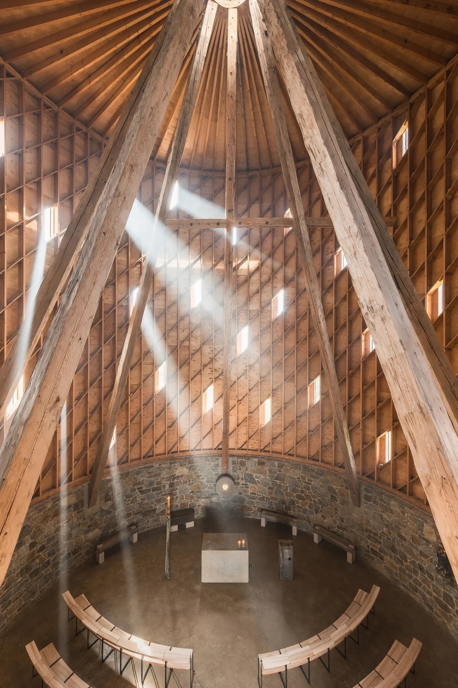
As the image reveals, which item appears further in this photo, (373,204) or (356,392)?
(356,392)

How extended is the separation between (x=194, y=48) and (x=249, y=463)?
9631 millimetres

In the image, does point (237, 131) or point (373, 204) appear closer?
point (373, 204)

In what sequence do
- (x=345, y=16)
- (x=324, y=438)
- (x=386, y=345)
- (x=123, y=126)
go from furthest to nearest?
(x=324, y=438) > (x=345, y=16) > (x=123, y=126) > (x=386, y=345)

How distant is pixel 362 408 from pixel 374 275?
6407 millimetres

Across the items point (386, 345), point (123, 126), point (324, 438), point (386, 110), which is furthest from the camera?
point (324, 438)

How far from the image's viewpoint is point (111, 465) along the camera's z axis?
332 inches

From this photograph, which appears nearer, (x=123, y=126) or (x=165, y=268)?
(x=123, y=126)

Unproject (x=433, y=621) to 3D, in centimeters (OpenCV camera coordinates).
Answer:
(384, 519, 616)

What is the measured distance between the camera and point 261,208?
9.58 meters

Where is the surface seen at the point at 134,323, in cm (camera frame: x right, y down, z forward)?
(-185, -40, 641)

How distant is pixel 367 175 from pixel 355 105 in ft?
4.68

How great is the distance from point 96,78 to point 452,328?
8.01 metres

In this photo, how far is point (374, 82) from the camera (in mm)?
6336

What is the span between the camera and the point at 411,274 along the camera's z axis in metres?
6.74

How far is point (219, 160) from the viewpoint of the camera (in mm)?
9273

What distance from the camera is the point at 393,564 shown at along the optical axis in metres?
7.16

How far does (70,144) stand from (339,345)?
7.80 metres

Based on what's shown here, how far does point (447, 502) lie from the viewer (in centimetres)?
167

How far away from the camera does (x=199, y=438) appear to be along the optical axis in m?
9.61

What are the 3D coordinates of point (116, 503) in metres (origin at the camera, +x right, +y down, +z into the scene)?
(-2.91, 4.11, 8.48)

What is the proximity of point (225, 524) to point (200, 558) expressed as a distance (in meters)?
1.45

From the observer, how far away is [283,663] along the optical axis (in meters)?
4.83
